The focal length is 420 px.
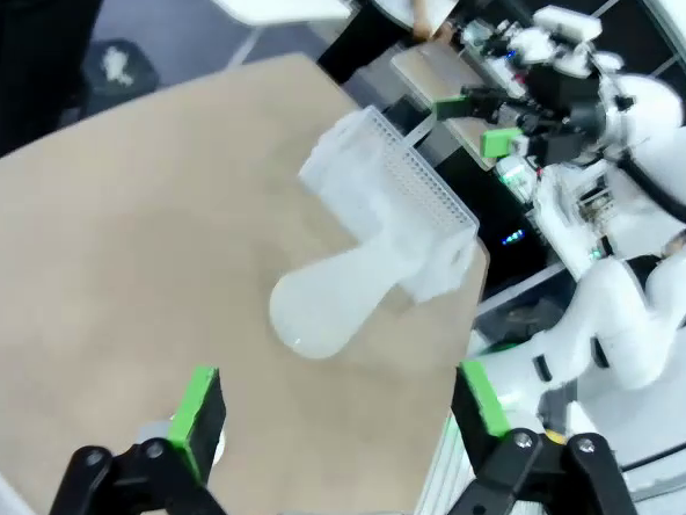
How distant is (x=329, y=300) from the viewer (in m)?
0.407

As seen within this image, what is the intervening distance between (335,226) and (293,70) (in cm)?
36.5

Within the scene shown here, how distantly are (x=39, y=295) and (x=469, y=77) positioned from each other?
243.2cm

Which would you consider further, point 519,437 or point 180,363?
point 180,363

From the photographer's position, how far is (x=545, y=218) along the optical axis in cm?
169.8

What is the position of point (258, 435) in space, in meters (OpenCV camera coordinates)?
(-0.078, 0.167, 0.364)

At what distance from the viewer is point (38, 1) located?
2.064 ft

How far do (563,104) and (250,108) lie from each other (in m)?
0.447

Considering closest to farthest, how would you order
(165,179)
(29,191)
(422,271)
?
1. (29,191)
2. (165,179)
3. (422,271)

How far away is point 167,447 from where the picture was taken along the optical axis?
93 mm

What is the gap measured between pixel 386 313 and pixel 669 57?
471.1cm

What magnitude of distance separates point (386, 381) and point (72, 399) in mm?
359

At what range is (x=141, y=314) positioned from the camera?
351 millimetres

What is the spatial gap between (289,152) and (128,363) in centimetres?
39.8

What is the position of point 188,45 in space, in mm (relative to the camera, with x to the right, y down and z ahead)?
(-866, -1190, 2035)

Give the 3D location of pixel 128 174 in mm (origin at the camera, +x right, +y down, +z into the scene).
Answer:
(-235, -91, 412)

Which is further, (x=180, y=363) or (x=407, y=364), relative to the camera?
(x=407, y=364)

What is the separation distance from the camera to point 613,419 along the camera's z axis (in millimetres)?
2362

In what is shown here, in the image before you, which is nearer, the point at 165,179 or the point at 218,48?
the point at 165,179

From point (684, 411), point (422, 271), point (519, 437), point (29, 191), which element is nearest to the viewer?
point (519, 437)

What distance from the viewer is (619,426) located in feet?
7.460

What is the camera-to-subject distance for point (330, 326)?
1.382 ft

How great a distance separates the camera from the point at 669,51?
300.7cm
